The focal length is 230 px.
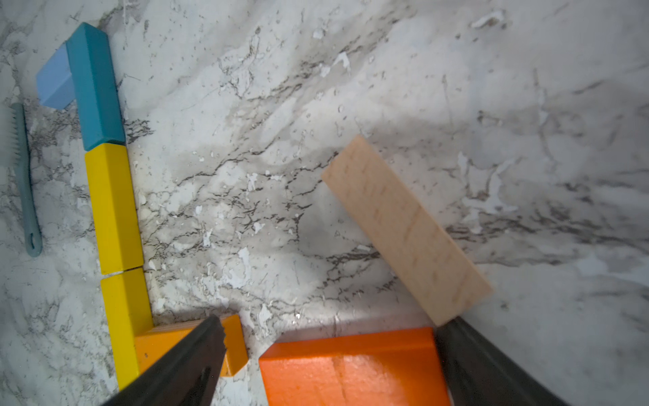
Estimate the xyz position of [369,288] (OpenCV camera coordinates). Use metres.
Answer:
(0.021, 0.040, 0.112)

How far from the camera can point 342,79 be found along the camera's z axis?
11.4 cm

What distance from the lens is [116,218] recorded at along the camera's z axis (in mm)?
168

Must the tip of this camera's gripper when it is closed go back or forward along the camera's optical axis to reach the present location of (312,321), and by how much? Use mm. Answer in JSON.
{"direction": "forward", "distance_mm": 29}

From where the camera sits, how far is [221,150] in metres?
0.145

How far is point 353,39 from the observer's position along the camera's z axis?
4.40 inches

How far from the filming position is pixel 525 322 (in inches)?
3.49

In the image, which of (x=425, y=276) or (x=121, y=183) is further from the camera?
(x=121, y=183)

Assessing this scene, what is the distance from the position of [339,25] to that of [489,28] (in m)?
0.066

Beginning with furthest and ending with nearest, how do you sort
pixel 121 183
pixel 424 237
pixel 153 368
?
pixel 121 183
pixel 424 237
pixel 153 368

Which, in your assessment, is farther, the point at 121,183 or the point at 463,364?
the point at 121,183

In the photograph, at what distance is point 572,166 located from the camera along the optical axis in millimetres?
82

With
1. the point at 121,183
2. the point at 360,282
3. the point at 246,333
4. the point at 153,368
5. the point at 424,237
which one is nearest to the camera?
the point at 153,368

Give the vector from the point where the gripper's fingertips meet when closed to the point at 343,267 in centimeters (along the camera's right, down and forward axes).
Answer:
(0.9, -1.9, 2.1)

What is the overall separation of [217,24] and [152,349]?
20.5 centimetres

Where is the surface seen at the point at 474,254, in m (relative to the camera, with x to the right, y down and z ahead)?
(0.062, 0.021, 0.095)

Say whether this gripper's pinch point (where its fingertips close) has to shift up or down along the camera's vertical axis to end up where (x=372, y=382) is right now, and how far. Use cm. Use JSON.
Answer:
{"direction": "down", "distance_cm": 2.0}

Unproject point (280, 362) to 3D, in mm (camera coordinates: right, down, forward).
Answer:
(-22, 73, 110)

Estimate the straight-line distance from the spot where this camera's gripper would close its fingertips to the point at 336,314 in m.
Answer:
0.024

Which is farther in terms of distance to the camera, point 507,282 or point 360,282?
point 360,282

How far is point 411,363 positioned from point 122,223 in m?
0.209

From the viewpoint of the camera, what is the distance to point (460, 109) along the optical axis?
0.095 m

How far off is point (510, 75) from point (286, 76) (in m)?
0.103

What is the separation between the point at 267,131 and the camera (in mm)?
132

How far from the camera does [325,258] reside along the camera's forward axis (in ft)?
0.394

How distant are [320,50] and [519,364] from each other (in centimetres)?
15.7

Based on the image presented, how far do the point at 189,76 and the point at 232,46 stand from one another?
4.0 centimetres
